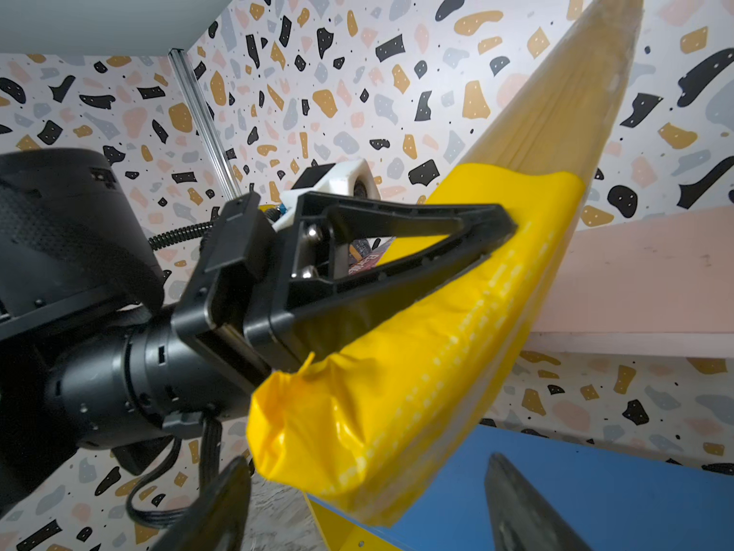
When the blue board at (665,518) is moved to the yellow-ended bag at (357,426), does it go right or left in the photo?
Left
Would advancing the gripper 30cm along its pointing direction leave the fingertips short of the point level with the blue board at (665,518)?
No
Which vertical direction in the frame gets the yellow-ended bag at (357,426) over to the blue board at (665,518)?
Down
Seen from the camera, does the blue board at (665,518) appear farther or closer than the yellow-ended bag at (357,426)?
Farther
